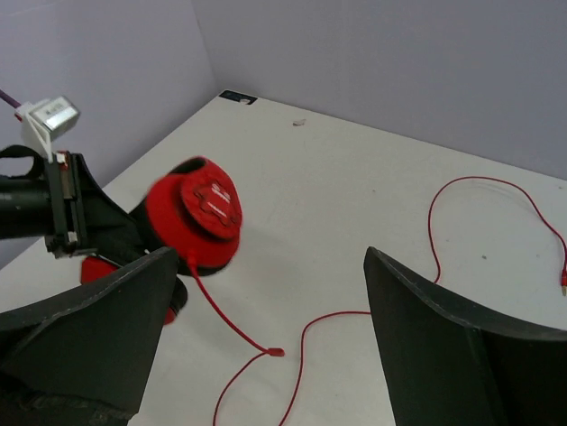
Q: Tell me how far into the scene pixel (x=292, y=401) sits, measured from the camera. Tell me briefly.
A: Depth: 43 cm.
Q: Tell me how far into the scene pixel (x=274, y=96) sits, measured from the camera. Tell me briefly.
A: Depth: 87 cm.
Q: Tell me how far into the scene pixel (x=242, y=242) sits, measured from the camera. Tell me briefly.
A: Depth: 60 cm.
Q: Tell me how far into the scene pixel (x=103, y=199) sits, measured from the camera. Tell me briefly.
A: Depth: 37 cm.
Q: Tell me how far into the scene pixel (x=448, y=353) sits, measured from the camera. Tell me briefly.
A: Depth: 8 cm.
